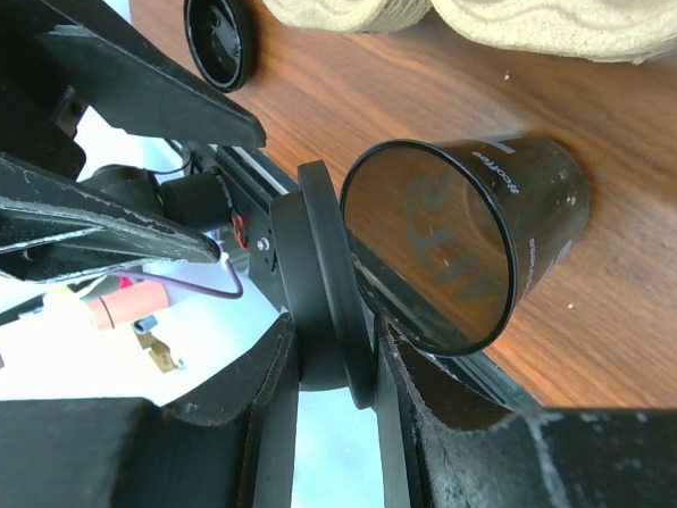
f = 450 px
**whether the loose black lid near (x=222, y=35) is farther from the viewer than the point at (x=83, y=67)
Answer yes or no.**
Yes

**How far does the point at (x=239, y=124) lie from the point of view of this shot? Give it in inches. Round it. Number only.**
6

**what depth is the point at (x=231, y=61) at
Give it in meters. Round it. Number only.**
0.40

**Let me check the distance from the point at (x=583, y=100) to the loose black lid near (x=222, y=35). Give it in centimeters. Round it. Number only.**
31

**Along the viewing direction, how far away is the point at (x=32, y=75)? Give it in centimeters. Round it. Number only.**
16

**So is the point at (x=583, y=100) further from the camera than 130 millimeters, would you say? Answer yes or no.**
Yes

